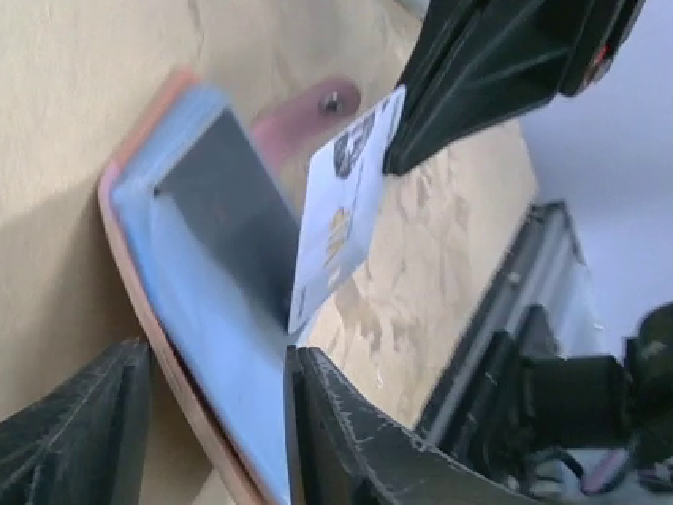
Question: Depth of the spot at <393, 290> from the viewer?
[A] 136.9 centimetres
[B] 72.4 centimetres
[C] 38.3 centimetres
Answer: [C] 38.3 centimetres

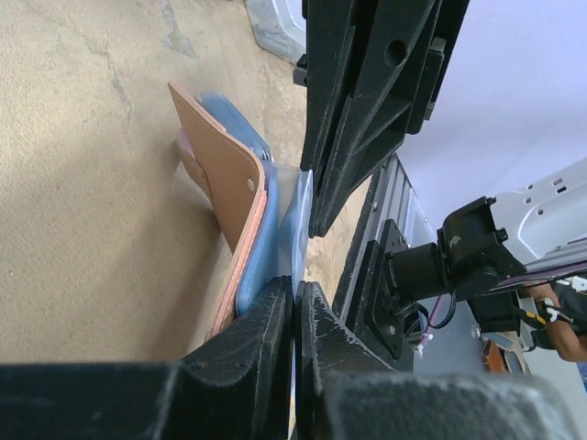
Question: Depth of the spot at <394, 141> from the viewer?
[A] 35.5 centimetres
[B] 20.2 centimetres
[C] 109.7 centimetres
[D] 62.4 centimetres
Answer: [B] 20.2 centimetres

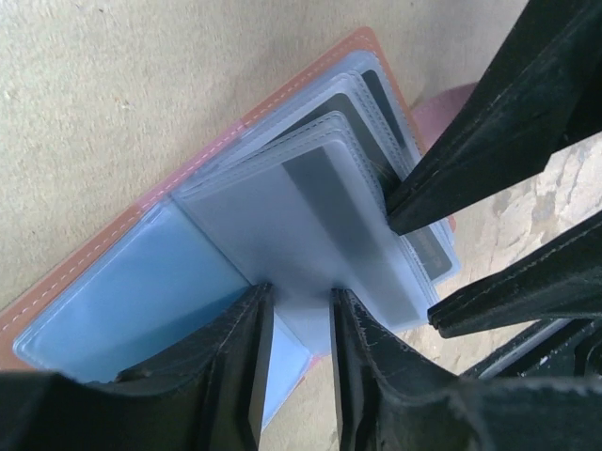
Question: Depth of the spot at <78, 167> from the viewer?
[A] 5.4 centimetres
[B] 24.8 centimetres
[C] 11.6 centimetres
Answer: [C] 11.6 centimetres

